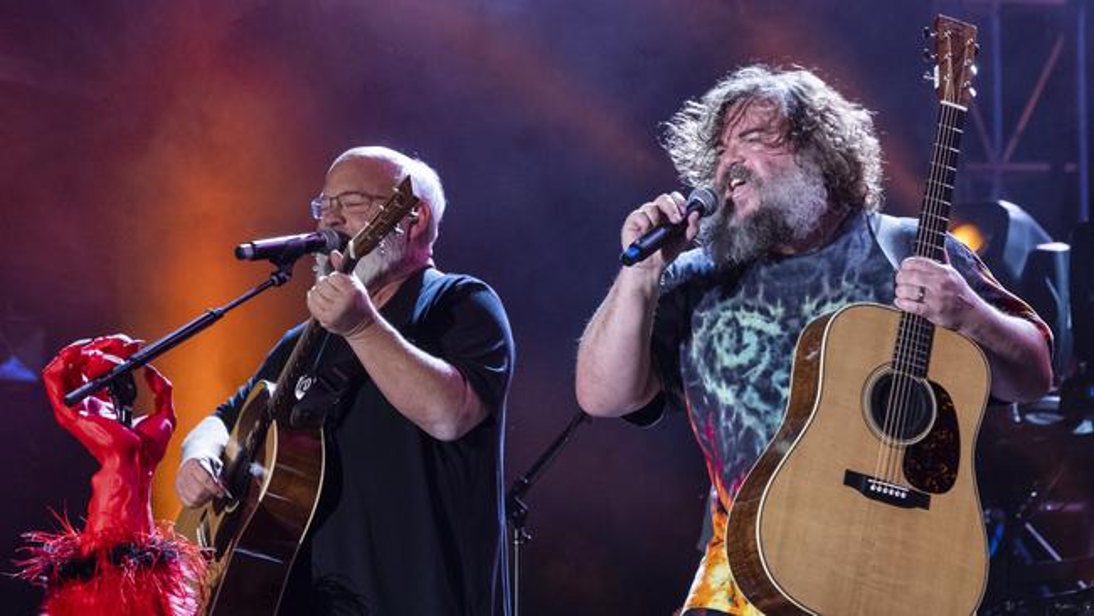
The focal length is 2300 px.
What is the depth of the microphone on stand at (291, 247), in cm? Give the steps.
Edge pixels: (235, 256), (348, 240)
Physical size ≈ 33.4 cm
Size in pixels = √((348 − 235)² + (256 − 240)²) = 114 px
Depth = focal length × physical size / size in pixels = 2300 × 33.4 / 114 = 673.9 cm
